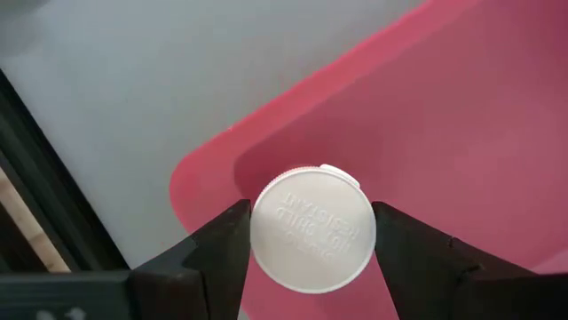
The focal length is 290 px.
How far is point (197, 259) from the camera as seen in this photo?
6.3cm

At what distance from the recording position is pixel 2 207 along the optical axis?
19.4cm

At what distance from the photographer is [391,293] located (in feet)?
0.293

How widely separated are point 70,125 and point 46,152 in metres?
0.025

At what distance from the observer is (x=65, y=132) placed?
0.633 feet

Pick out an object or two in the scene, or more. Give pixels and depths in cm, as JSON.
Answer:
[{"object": "white cap", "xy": [312, 228], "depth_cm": 10.0}]

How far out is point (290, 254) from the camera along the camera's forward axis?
101mm

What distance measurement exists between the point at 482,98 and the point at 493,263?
15.1 cm

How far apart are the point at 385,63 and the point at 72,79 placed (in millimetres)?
203

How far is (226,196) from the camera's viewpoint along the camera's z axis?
0.634 ft

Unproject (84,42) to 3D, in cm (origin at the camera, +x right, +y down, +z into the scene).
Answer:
(-13.1, -7.8, 18.4)

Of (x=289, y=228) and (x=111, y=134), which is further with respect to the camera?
(x=111, y=134)

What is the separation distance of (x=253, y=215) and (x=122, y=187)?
13.8cm

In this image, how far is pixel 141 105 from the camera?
18.8 cm

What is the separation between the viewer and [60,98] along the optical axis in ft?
0.622

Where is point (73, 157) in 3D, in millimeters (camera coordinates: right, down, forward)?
(-146, -3, 195)
